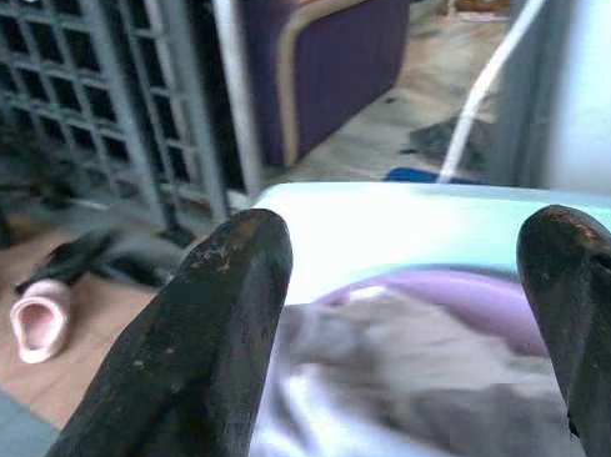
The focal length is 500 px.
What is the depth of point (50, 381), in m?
0.956
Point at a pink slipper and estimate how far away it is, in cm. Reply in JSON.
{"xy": [40, 312], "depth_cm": 102.1}
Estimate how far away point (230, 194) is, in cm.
127.9
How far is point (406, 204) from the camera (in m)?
0.415
